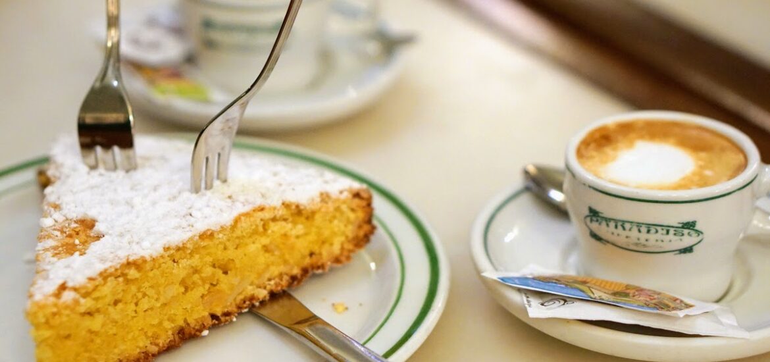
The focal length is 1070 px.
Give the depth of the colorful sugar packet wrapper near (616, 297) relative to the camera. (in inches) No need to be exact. 15
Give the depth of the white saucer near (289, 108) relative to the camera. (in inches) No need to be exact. 20
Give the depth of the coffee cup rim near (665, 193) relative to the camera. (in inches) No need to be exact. 15
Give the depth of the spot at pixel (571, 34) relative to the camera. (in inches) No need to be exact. 24
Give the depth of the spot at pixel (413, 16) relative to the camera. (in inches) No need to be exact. 28
